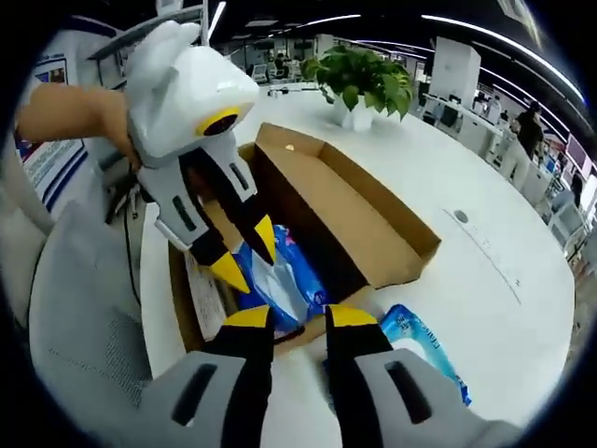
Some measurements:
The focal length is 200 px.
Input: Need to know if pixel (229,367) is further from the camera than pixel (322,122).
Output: no
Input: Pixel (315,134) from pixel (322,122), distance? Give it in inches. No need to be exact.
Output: I get 5 inches.
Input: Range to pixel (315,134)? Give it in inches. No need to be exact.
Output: About 21 inches.
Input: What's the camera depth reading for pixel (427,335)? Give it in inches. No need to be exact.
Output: 6 inches from the camera.
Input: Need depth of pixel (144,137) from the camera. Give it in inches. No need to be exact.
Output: 3 inches, roughly.
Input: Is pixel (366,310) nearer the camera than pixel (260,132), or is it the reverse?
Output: Pretty sure it's pixel (366,310).
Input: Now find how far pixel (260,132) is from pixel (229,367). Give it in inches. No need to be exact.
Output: About 13 inches apart.
